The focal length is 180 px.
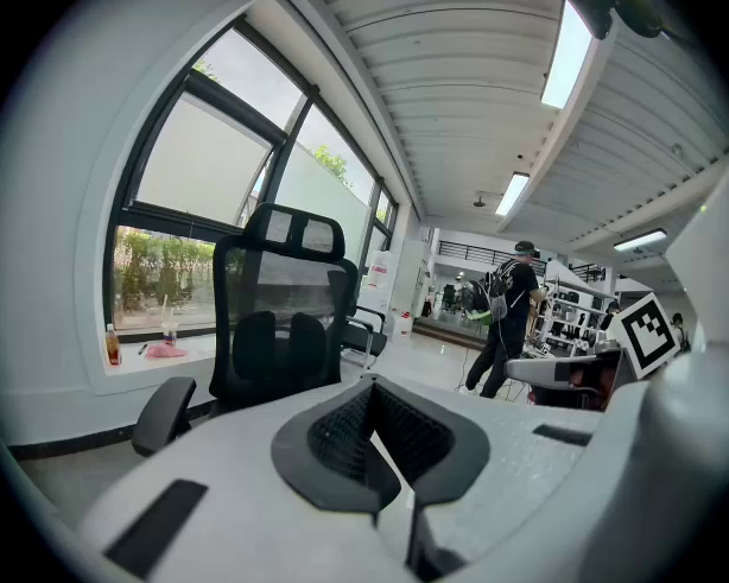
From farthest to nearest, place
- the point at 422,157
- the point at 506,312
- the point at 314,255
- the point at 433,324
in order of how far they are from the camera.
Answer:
the point at 433,324, the point at 422,157, the point at 506,312, the point at 314,255

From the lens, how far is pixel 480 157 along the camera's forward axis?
6.088 ft

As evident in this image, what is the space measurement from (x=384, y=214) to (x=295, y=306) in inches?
121.24

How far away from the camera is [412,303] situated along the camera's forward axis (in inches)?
131.90

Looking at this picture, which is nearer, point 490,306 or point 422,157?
point 490,306

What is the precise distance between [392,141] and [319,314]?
2.38 meters

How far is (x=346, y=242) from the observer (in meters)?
2.32

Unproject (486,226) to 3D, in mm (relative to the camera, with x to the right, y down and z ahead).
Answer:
(2901, -1566, 3644)

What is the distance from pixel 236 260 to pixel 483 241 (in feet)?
16.81

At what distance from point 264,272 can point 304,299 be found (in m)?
0.17

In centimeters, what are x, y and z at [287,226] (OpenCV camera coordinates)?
(-27.4, -23.2, 59.4)

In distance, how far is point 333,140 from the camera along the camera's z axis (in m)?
1.59

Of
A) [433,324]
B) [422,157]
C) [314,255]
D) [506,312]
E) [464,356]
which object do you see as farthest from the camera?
[433,324]

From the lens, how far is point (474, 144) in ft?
5.47

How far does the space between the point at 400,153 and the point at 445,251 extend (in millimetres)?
2991

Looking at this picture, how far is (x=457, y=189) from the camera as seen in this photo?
2838 millimetres

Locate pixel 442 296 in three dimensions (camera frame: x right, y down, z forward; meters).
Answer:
(1.944, 0.122, 4.269)

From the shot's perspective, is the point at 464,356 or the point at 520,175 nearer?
the point at 520,175

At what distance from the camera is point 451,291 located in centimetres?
410.6

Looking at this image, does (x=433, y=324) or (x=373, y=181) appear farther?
(x=433, y=324)

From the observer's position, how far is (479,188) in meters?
2.57

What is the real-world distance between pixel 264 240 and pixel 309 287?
8.99 inches

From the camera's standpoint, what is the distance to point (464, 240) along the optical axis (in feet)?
13.94
